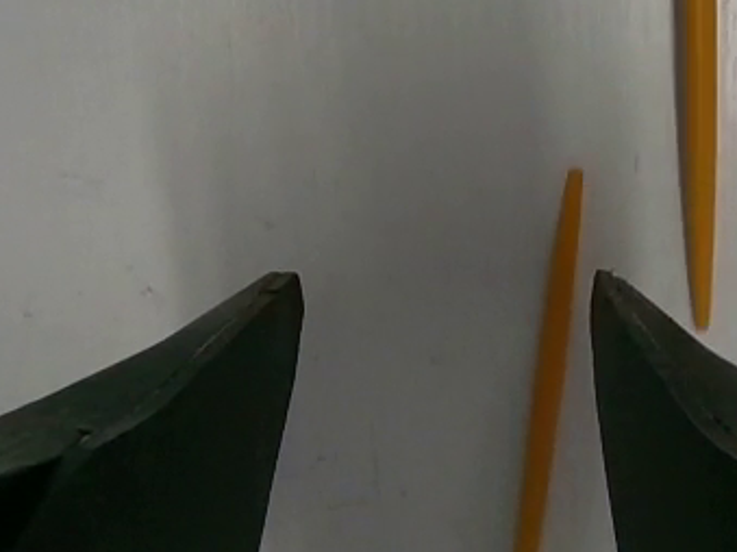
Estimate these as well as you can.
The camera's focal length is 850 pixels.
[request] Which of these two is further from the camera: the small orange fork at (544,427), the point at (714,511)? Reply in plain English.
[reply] The small orange fork at (544,427) is more distant.
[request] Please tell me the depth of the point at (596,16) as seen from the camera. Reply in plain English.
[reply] Estimated at 17.5 cm.
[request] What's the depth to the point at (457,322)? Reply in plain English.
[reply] Depth: 20.5 cm.
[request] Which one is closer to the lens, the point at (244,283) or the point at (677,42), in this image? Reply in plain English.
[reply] It's the point at (677,42).
